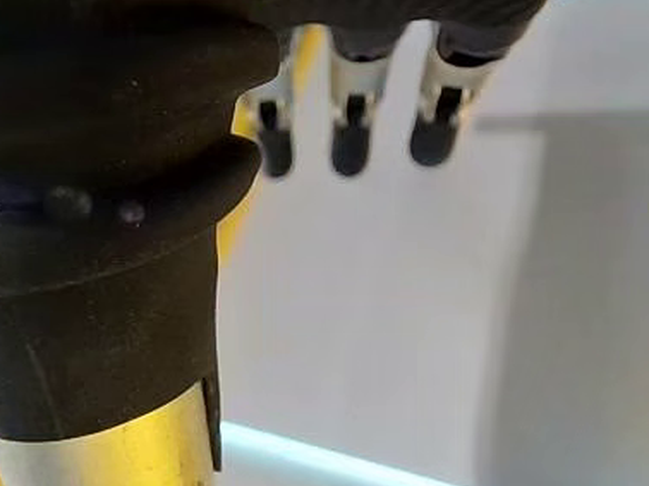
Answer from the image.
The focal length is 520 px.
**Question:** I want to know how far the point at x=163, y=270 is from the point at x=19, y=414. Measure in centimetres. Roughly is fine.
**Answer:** Looks like 3 cm.

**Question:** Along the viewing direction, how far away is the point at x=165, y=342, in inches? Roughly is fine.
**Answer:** Somewhere near 3 in.

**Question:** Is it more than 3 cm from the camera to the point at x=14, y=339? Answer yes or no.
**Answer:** yes

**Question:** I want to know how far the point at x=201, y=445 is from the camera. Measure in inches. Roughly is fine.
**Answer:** I'd estimate 4 in.

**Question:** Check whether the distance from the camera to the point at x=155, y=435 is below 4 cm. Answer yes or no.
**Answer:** no

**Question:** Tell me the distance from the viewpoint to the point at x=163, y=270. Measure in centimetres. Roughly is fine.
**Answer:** Its depth is about 7 cm.

